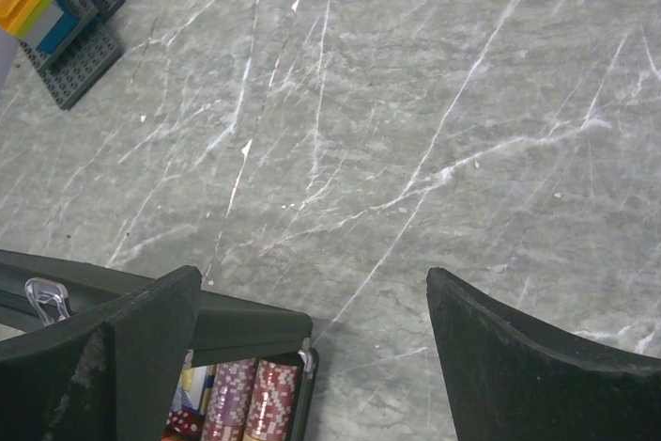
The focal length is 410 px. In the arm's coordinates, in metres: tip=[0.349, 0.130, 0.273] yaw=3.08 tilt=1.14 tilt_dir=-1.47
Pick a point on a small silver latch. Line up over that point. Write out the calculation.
Small silver latch: pixel (46, 293)
Where the gripper would land: (413, 307)
Offset right in the picture: about -0.131 m
Offset up in the picture: about -0.004 m
Picture right, in the arm's axes = (cos(yaw), sin(yaw)) = (cos(3.08), sin(3.08)) = (-0.998, 0.062)
Picture up, in the arm's axes = (-sin(yaw), cos(yaw)) = (-0.062, -0.998)
Move = offset right * picture right + offset up * picture up = -0.131 * (-0.998, 0.062) + (-0.004) * (-0.062, -0.998) = (0.131, -0.004) m
Target = tip + move = (0.349, 0.130) + (0.131, -0.004) = (0.480, 0.126) m
Length of the move = sqrt(0.131^2 + (-0.004)^2) = 0.131 m
Lined up already (within 0.02 m)? 0.131 >= 0.02, so no
